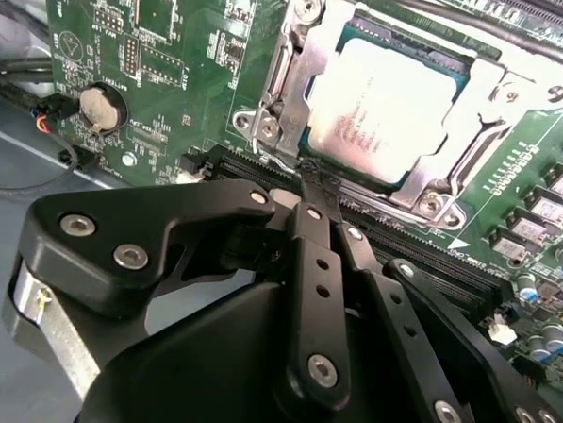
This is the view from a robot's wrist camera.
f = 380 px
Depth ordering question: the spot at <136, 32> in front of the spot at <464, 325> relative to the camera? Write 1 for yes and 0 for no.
0
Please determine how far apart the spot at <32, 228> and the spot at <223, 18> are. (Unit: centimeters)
10 cm.
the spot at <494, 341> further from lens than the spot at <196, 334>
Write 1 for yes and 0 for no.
1
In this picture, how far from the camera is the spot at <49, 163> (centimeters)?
20 cm.
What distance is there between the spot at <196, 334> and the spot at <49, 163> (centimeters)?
17 cm.
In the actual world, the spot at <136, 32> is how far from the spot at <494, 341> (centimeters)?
20 cm.
